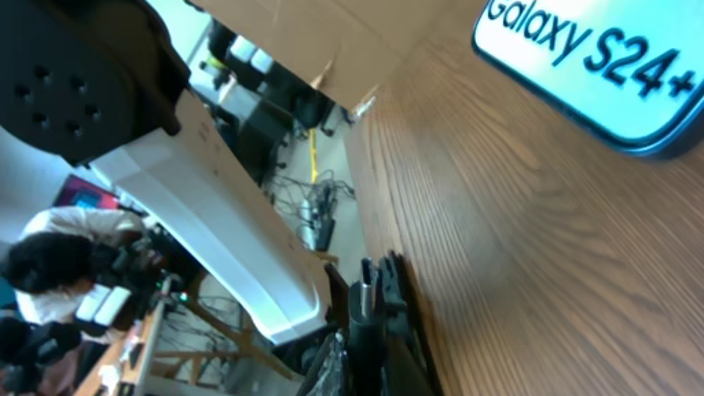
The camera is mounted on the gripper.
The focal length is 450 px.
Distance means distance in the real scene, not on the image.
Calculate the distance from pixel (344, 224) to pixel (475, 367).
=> 227.6 cm
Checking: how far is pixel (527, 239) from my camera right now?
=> 41.9 cm
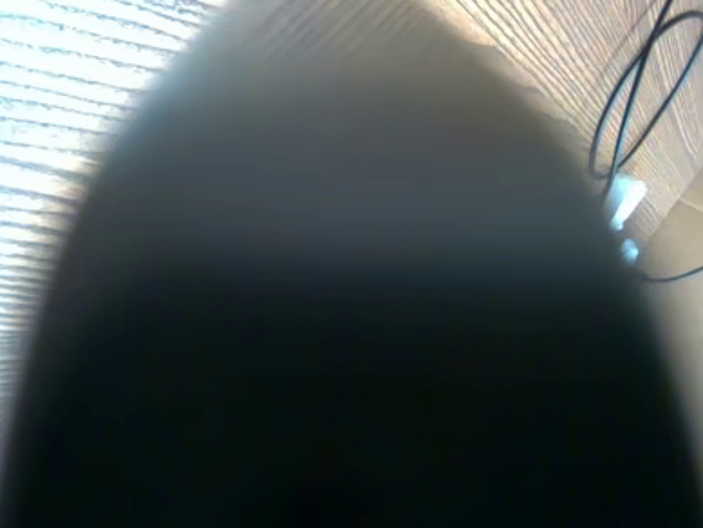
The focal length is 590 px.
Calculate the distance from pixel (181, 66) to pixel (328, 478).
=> 17.1 cm
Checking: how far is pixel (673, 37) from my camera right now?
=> 52.1 cm
